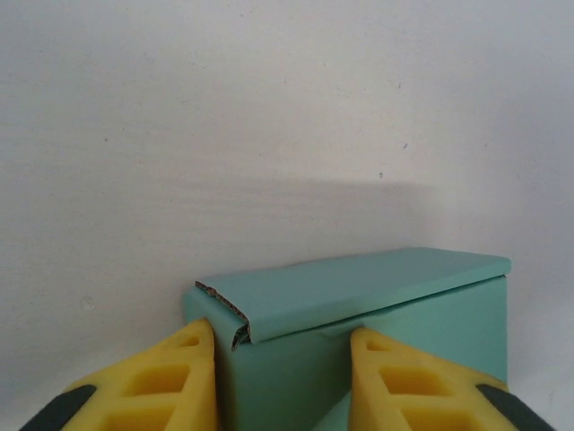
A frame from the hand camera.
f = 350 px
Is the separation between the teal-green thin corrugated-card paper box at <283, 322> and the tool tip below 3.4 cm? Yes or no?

yes

